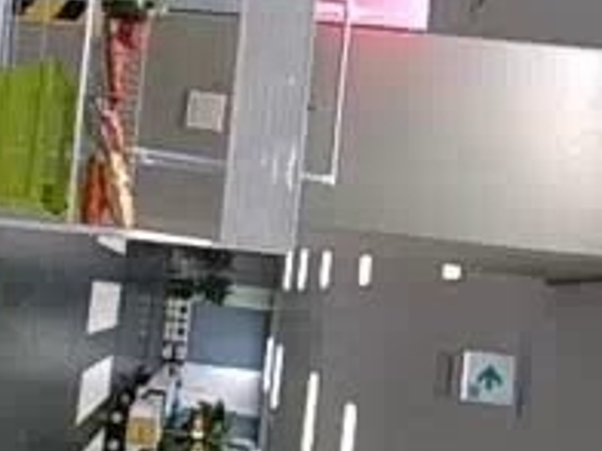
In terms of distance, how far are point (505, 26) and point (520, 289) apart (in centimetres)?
156.8

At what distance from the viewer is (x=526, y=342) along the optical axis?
3273mm

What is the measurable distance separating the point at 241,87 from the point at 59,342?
4251 millimetres

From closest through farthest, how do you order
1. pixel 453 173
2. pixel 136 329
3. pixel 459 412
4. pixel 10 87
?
pixel 10 87, pixel 453 173, pixel 459 412, pixel 136 329

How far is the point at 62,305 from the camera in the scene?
17.652 ft

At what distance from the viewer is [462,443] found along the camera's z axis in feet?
12.681

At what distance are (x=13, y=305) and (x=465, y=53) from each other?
3.109m

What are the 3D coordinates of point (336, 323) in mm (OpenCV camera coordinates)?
(377, 1157, 7959)

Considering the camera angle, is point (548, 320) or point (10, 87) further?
point (548, 320)

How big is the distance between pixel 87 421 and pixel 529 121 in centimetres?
604.6

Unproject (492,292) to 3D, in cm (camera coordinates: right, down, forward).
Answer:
(97.4, 35.9, 370.1)

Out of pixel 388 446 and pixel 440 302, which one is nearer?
pixel 440 302

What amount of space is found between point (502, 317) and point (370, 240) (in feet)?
4.668

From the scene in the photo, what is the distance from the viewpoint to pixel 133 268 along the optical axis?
9425 mm

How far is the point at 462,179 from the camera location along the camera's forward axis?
89.48 inches

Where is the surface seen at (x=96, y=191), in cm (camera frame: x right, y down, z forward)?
(-46.8, -7.8, 147.7)

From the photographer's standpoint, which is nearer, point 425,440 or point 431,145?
point 431,145

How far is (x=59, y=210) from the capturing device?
5.221 ft

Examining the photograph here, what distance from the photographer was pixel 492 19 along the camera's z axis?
422.6cm

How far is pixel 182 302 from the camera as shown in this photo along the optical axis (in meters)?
13.909

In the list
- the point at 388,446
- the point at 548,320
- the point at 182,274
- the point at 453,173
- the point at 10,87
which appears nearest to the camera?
the point at 10,87

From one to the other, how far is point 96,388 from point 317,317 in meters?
3.226

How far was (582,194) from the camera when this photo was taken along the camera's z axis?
7.588ft
